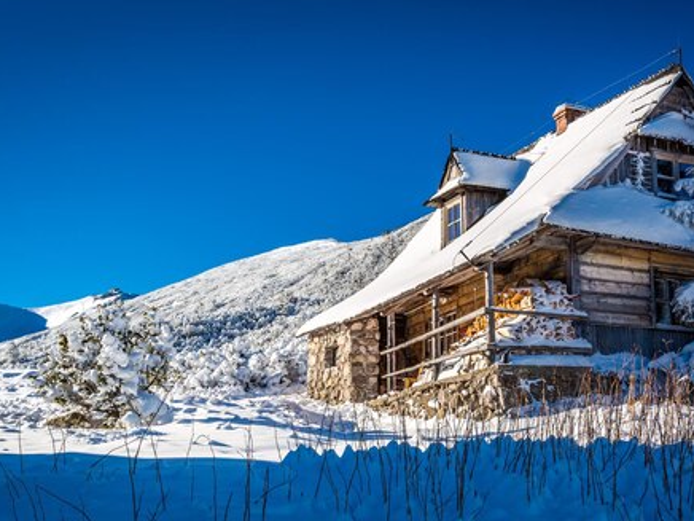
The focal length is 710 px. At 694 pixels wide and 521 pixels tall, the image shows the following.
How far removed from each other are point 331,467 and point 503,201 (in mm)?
13450

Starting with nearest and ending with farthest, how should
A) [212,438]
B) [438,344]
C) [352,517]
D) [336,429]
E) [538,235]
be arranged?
[352,517] → [212,438] → [336,429] → [538,235] → [438,344]

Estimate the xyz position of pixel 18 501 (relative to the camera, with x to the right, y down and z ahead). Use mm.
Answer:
(-2351, 1725, 5258)

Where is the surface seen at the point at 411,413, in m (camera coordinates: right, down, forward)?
(1.47, 3.47, 16.10)

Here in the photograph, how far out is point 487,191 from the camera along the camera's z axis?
19.2 metres

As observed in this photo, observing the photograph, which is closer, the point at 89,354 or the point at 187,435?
the point at 187,435

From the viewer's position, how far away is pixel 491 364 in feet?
44.1

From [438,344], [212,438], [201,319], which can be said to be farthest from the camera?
[201,319]

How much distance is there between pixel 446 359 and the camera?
49.8 feet

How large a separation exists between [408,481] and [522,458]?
50.5 inches

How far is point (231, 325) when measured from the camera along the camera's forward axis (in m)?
49.5

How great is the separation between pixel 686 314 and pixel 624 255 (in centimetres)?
178

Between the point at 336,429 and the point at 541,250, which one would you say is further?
the point at 541,250

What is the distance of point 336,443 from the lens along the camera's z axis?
8656mm

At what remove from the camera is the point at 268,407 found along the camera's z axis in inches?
678

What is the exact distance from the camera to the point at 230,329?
4887 cm

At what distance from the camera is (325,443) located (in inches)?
319

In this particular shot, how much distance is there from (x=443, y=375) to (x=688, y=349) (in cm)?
502

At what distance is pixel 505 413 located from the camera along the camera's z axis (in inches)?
495

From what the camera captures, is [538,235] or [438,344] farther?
[438,344]

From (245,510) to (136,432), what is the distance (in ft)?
15.7

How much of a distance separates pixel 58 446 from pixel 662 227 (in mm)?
12161

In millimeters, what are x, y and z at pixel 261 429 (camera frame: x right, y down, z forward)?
(-1199, 2390, 10171)
